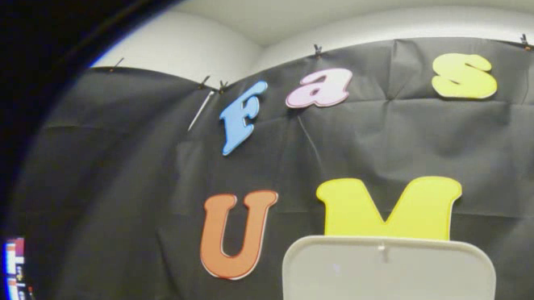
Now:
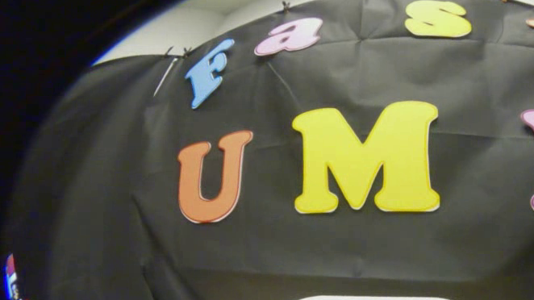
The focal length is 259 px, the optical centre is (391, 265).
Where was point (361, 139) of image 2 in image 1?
[383, 217]
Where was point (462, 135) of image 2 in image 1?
[485, 215]
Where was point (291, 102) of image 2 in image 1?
[317, 166]
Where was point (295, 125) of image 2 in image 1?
[319, 194]
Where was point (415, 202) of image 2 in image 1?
hidden
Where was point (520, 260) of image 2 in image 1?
out of view
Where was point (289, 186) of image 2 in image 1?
hidden
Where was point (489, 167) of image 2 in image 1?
[512, 249]
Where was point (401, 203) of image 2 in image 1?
hidden
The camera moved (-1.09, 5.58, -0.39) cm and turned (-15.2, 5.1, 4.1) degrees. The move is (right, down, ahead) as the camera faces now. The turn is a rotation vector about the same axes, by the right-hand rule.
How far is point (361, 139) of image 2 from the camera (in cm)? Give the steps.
Same point in image 1: (383, 217)
Lens distortion: too large to triangulate
Estimated depth: about 51.7 cm
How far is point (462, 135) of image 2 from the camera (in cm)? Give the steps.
Same point in image 1: (485, 215)
Lens distortion: too large to triangulate
Estimated depth: about 49.1 cm
